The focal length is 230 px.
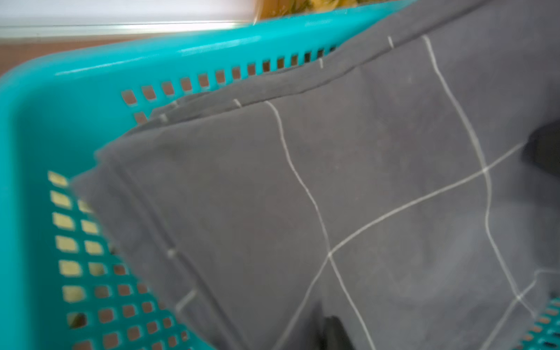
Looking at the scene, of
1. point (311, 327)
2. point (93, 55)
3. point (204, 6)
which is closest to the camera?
point (311, 327)

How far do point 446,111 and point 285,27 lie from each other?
98mm

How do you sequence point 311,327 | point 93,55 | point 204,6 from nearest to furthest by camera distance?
point 311,327, point 93,55, point 204,6

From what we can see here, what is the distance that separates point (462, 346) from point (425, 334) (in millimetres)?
23

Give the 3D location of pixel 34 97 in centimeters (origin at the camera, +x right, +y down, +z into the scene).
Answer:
(-11.7, -3.5, 12.2)

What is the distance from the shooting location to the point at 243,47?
13.8 centimetres

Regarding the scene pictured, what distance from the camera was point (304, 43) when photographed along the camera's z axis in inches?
5.47

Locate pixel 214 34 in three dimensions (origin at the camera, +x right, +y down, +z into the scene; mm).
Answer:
(-36, -74, 136)

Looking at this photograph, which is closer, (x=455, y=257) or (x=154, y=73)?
(x=455, y=257)

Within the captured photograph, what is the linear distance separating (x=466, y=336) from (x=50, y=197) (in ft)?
0.717

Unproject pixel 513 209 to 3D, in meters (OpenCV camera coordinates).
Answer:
(0.127, 0.017, 0.117)

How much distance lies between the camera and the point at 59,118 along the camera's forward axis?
0.133 metres

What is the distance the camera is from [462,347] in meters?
0.115

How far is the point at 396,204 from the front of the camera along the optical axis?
115mm

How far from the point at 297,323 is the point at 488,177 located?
118mm

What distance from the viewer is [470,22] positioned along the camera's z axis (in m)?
0.116

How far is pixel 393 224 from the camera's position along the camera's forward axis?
0.374 ft

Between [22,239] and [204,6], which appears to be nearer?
[22,239]

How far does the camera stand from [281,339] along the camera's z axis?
96 mm

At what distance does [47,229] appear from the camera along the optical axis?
4.53 inches

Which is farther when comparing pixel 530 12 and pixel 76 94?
pixel 76 94
